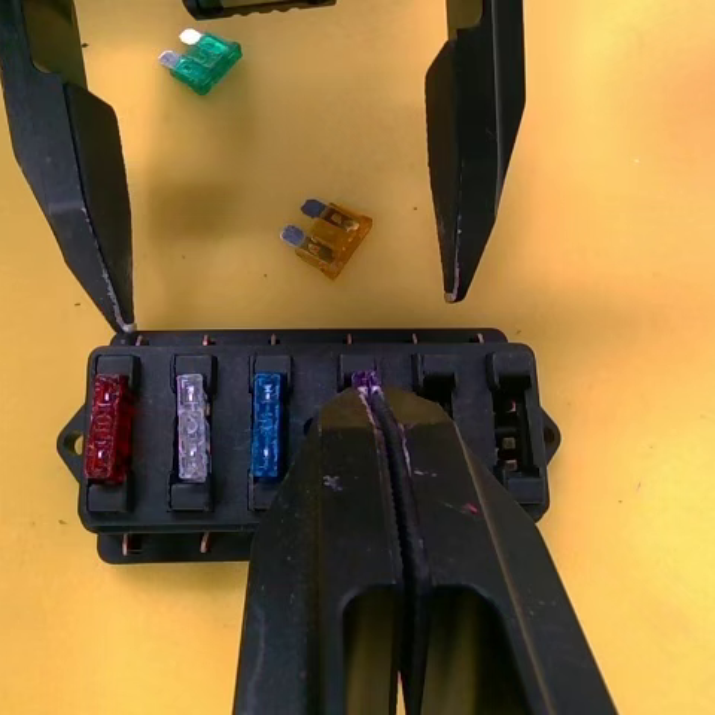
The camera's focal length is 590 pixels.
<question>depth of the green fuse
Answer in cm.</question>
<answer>15.6</answer>
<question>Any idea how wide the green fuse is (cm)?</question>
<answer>1.6</answer>
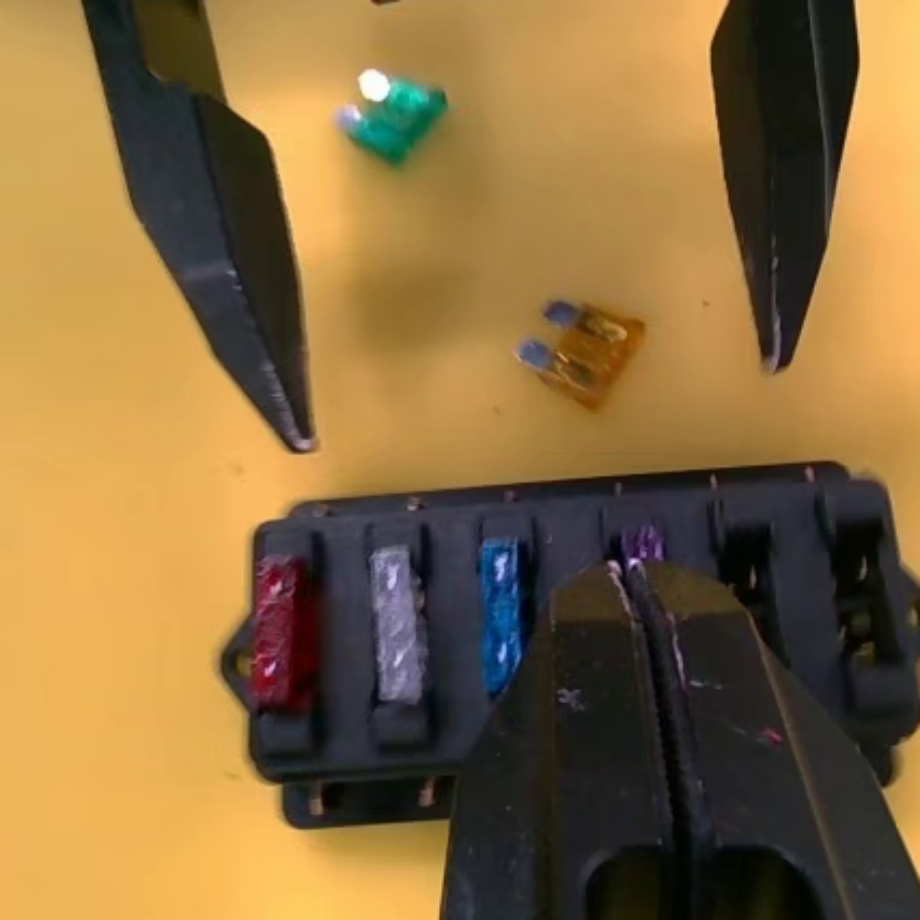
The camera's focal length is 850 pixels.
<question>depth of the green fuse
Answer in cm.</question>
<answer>16.1</answer>
